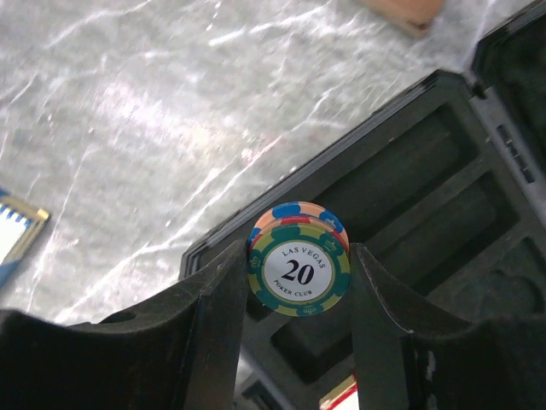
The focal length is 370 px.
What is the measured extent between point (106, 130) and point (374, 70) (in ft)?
0.625

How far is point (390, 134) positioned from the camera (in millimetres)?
215

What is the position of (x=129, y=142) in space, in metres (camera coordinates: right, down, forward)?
(-0.096, -0.042, 0.260)

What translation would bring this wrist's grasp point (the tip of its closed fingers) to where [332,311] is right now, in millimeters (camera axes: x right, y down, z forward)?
(29, 53, 95)

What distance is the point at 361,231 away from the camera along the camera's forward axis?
9.34 inches

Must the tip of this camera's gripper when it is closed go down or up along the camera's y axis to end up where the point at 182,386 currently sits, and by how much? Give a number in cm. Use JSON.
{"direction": "down", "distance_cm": 1.8}

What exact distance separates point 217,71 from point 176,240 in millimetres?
120

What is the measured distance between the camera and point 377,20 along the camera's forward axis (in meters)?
0.258

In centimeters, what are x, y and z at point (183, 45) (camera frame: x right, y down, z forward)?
(-5.9, -10.7, 25.5)

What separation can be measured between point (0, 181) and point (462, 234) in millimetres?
310

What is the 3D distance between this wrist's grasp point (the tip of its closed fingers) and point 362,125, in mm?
113

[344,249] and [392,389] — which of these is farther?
[344,249]

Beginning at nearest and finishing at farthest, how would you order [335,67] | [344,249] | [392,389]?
[392,389]
[344,249]
[335,67]

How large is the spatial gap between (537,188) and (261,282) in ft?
0.634

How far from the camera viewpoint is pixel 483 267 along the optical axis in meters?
0.223

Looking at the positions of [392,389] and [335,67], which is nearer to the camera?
[392,389]

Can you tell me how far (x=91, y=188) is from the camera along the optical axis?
26.3 centimetres

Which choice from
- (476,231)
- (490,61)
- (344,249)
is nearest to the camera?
(344,249)

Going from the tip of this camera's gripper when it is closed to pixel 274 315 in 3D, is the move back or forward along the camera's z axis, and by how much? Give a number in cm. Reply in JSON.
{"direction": "forward", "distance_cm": 7.2}

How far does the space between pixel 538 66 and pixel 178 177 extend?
23.9 cm

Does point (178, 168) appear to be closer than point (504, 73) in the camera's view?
No

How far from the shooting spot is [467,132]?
0.216 meters

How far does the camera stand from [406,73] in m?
0.262

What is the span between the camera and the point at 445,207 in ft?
0.790

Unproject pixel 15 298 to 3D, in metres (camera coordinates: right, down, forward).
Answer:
(-0.173, 0.063, 0.269)

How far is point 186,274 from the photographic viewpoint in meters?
0.218

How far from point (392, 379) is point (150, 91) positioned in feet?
0.801
